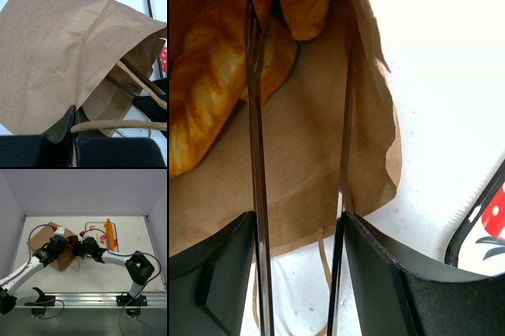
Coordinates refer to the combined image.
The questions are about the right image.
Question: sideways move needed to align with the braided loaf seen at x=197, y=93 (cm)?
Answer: 7.6 centimetres to the left

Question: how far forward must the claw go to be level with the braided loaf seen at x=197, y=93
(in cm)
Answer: about 9.5 centimetres

